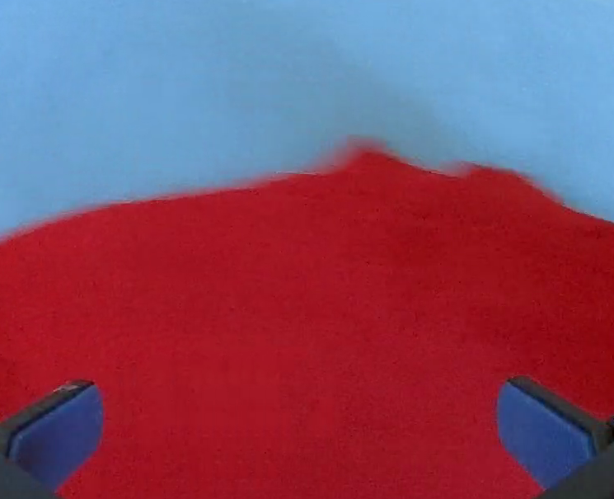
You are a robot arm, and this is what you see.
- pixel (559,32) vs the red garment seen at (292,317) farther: pixel (559,32)
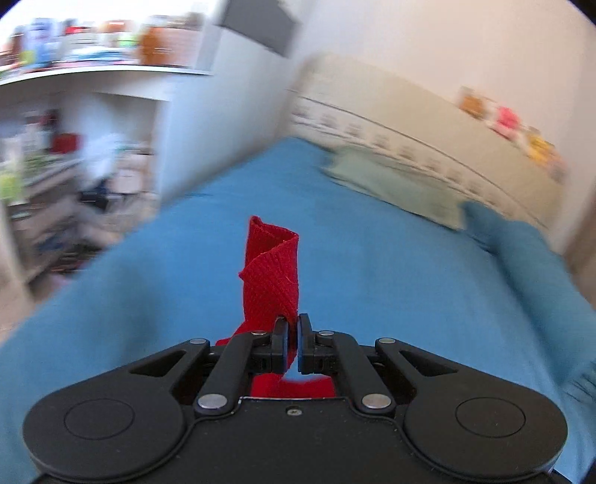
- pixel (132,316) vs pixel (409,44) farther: pixel (409,44)
